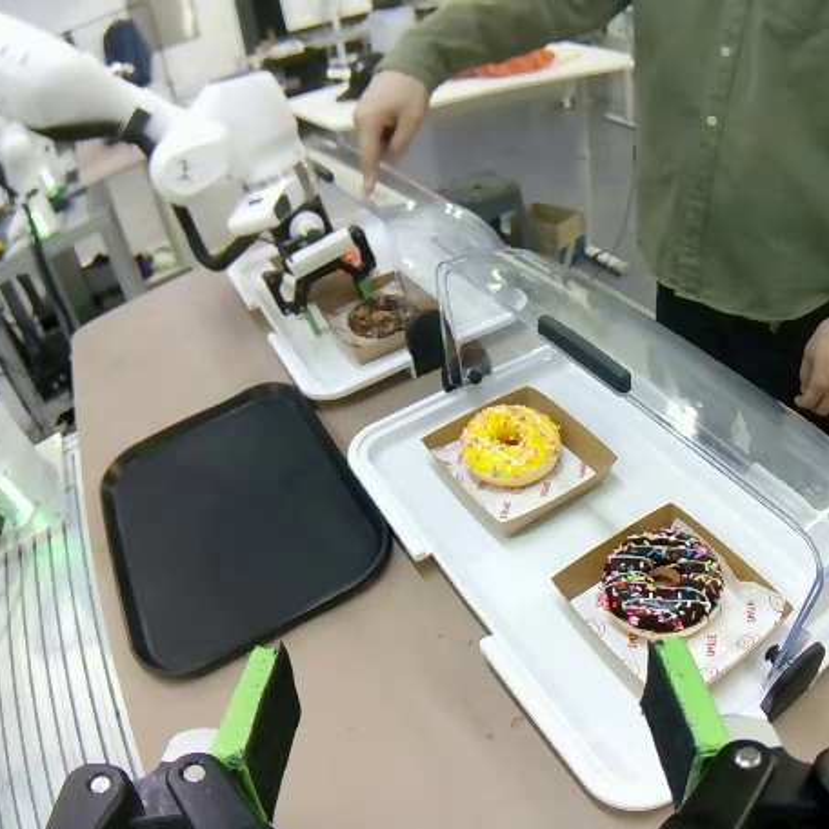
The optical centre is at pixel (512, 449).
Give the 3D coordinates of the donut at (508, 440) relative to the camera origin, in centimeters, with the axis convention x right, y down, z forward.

(-0.4, -0.8, 62.6)

